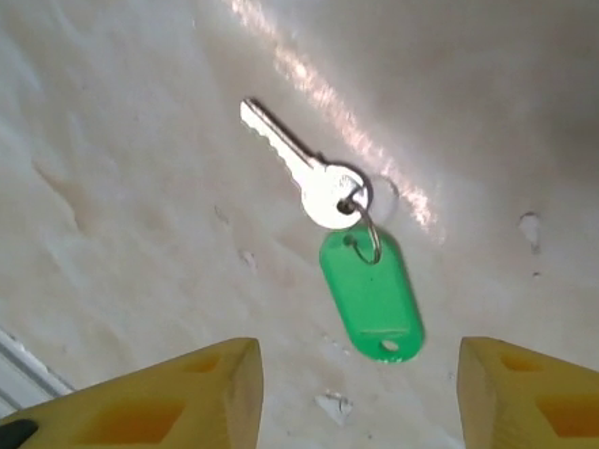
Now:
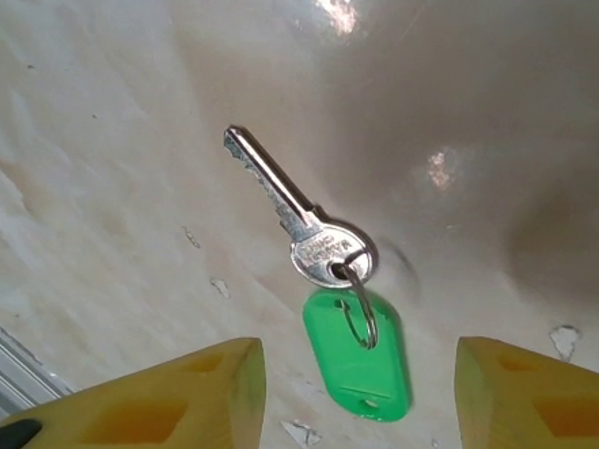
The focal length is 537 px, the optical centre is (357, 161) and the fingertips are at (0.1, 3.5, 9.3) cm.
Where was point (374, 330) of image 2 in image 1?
[377, 247]
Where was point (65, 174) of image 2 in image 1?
[113, 180]
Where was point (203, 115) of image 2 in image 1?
[223, 96]
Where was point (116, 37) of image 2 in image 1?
[153, 47]
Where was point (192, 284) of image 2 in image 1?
[223, 262]
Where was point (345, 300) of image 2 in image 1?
[352, 235]
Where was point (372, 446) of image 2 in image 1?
[400, 400]
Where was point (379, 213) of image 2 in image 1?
[372, 148]
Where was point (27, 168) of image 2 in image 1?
[80, 184]
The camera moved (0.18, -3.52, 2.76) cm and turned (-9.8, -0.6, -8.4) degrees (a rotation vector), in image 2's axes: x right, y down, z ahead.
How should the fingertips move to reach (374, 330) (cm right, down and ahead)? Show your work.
Match in image 1: (377, 247)
Lens distortion: small
Corrected for the turn = (377, 247) rotated by (9.8, 0.6, 8.4) degrees = (376, 157)
Shift in y = 157 - 330 = -173 px
Pixels from centre = 157 - 161 = -4 px
Depth = (focal length · move down - pixels from centre · move ahead) / shift = (537 · (-3.52) - (-4) · 2.76) / (-173) = (-1890.24 - (-11.04)) / (-173) = -1879.2 / (-173) = 10.9 cm
Right of the camera = (x - centre x) · depth / focal length = (374 - 357) · 10.9 / 537 = 0.3 cm
Down from the camera = (y - centre y) · depth / focal length = (330 - 161) · 10.9 / 537 = 3.4 cm
Offset = (right, down, depth) - fingertips = (0.3, 3.4, 10.9) - (0.1, 3.5, 9.3) = (0.2, -0.1, 1.6) cm
Between the fingers? maybe
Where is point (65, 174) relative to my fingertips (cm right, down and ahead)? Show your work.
Match in image 1: (113, 180)
Lens distortion: small
Corrected for the turn = (113, 180) rotated by (9.8, 0.6, 8.4) degrees = (123, 52)
Shift in y = 52 - 174 = -122 px
Pixels from centre = 52 - 161 = -109 px
Depth = (focal length · move down - pixels from centre · move ahead) / shift = (537 · (-3.52) - (-109) · 2.76) / (-122) = (-1890.24 - (-300.84)) / (-122) = -1589.4 / (-122) = 13.0 cm
Right of the camera = (x - centre x) · depth / focal length = (65 - 357) · 13.0 / 537 = -7.1 cm
Down from the camera = (y - centre y) · depth / focal length = (174 - 161) · 13.0 / 537 = 0.3 cm
Offset = (right, down, depth) - fingertips = (-7.1, 0.3, 13.0) - (0.1, 3.5, 9.3) = (-7.2, -3.2, 3.7) cm
Between the fingers? no
